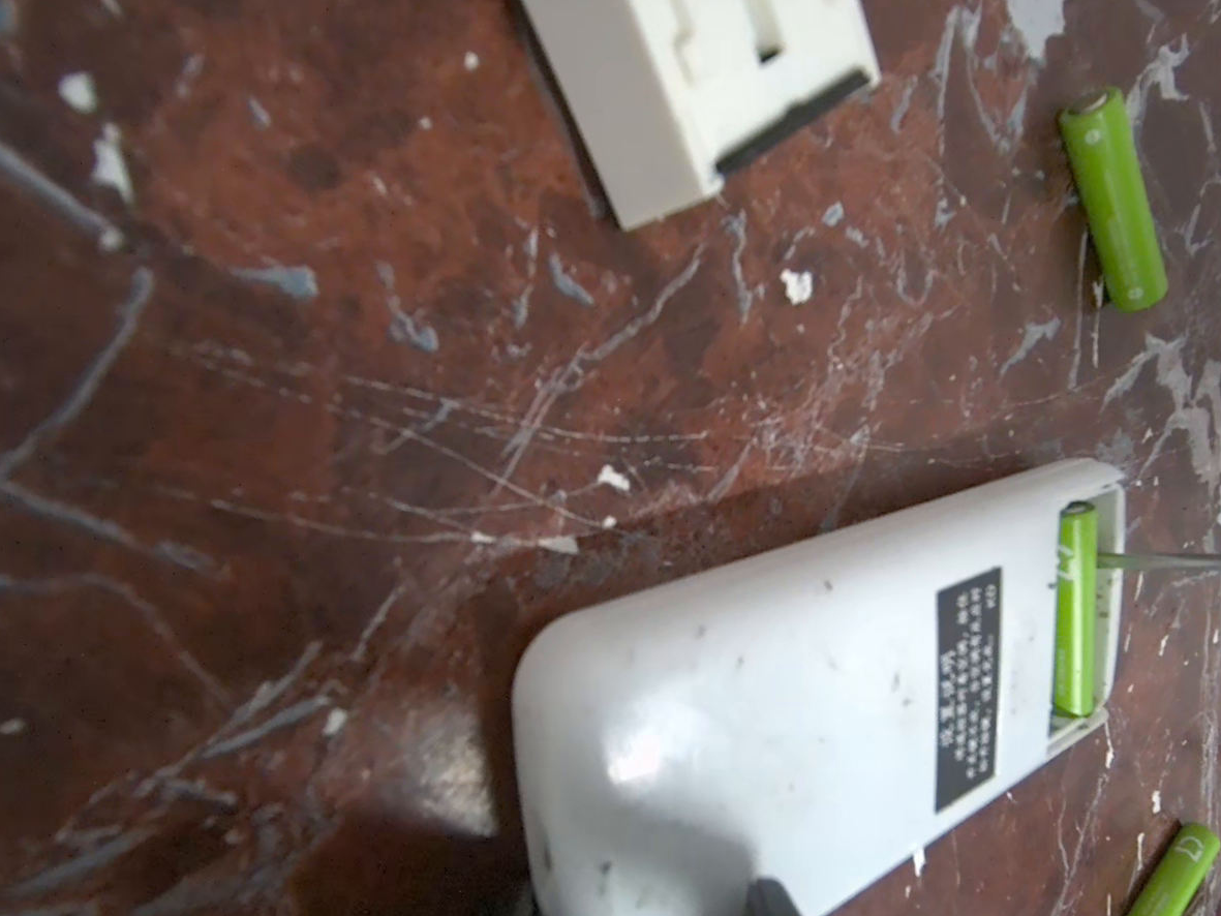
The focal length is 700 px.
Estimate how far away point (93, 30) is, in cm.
6.2
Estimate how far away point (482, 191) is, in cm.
8.1
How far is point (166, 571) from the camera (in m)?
0.070
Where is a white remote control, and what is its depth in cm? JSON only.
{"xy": [779, 726], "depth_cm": 9.3}
